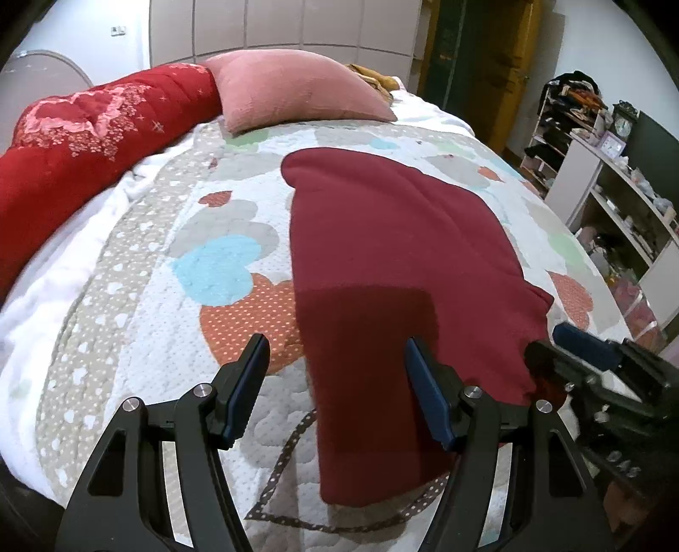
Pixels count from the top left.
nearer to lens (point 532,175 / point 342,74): Point 342,74.
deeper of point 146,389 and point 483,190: Point 483,190.
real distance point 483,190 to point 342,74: 41 cm.
